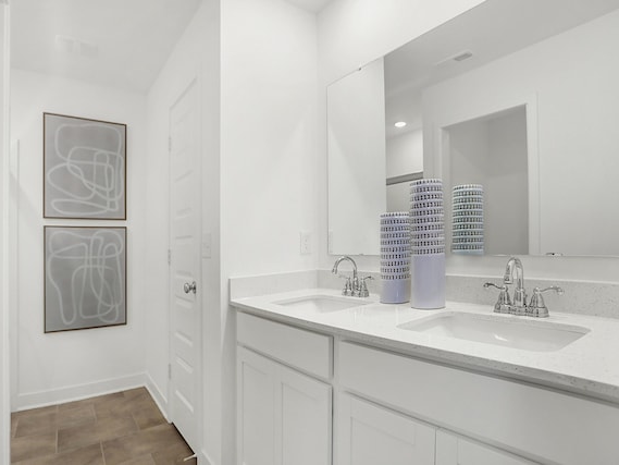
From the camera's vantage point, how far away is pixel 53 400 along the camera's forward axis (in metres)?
2.74

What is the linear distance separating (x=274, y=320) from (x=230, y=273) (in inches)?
15.9

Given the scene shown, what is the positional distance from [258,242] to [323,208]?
1.46 ft

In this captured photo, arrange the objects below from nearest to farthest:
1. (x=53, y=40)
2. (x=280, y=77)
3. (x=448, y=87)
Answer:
(x=448, y=87) < (x=280, y=77) < (x=53, y=40)

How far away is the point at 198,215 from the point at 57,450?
160 centimetres

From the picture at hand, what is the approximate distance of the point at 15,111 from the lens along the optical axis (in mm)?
2650

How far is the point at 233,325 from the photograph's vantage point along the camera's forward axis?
1.76 metres

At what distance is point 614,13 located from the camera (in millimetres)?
1126

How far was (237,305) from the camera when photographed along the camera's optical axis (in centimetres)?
168

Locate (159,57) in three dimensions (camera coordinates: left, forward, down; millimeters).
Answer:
(1051, 2572, -1226)

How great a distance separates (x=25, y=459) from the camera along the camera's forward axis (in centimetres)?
202

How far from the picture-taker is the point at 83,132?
2878mm

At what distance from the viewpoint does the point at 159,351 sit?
2765 mm

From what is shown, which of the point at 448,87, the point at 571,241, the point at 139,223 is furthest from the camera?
the point at 139,223

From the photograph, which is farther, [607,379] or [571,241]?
[571,241]

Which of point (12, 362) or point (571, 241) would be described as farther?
point (12, 362)

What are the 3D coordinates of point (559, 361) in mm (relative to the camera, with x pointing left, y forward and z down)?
(-525, 777, 269)

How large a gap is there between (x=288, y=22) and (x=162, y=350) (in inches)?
91.5

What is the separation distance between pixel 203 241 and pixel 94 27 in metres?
1.52

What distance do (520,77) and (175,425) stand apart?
103 inches

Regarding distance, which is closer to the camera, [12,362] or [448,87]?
[448,87]

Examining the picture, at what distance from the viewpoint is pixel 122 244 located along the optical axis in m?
3.03

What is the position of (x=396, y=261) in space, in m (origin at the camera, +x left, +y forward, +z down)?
(-0.37, 1.56, 0.12)
